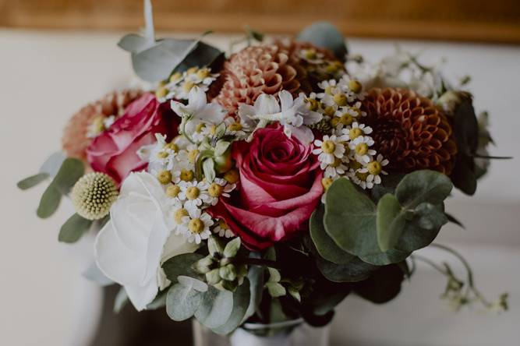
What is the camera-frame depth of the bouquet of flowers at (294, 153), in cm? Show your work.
Edges: (18, 181), (481, 178)
Physical size across the view ≈ 31.7 cm
Size in the image = √((481 − 18)² + (181 − 178)²) = 463 px
Focal length ≈ 540 px
Depth = focal length × physical size ÷ size in the image = 540 × 31.7 ÷ 463 = 37.0 cm
